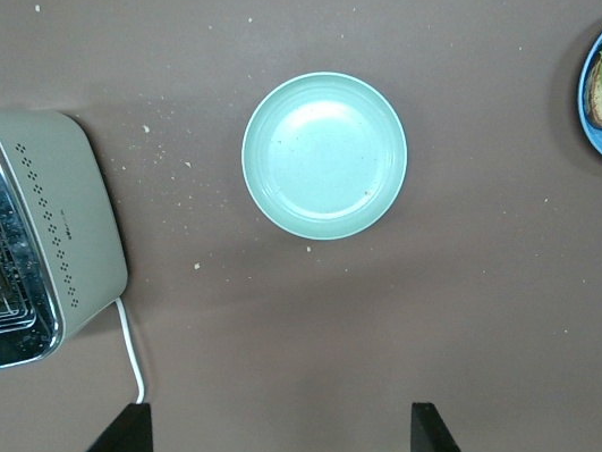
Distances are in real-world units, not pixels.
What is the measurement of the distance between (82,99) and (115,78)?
4.9cm

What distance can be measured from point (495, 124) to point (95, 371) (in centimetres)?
64.1

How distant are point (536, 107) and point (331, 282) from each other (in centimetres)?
33.6

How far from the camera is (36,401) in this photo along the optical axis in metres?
0.645

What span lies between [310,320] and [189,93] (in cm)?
33.2

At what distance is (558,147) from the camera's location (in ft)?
1.781

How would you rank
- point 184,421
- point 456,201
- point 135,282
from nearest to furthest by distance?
point 456,201 → point 135,282 → point 184,421

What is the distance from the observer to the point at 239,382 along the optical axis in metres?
0.628

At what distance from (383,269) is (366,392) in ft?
0.618

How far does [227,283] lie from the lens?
1.952 ft

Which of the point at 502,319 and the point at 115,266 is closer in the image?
the point at 115,266

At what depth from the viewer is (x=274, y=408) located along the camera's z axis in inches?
25.04

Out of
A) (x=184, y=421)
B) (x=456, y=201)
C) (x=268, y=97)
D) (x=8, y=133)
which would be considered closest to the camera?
(x=8, y=133)

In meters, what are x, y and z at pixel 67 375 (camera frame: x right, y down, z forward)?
(-0.340, 0.217, 0.633)

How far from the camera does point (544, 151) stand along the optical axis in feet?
1.787

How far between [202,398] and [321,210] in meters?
0.329

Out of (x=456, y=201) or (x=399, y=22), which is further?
(x=456, y=201)

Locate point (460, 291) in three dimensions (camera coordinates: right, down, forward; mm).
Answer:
(217, 89, 588)

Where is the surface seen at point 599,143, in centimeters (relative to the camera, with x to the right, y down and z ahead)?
(36.1, -9.9, 52.3)

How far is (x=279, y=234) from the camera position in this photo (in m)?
0.578

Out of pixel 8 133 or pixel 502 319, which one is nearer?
pixel 8 133

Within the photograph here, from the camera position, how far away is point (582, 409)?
0.622 metres

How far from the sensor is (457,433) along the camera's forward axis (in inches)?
25.09
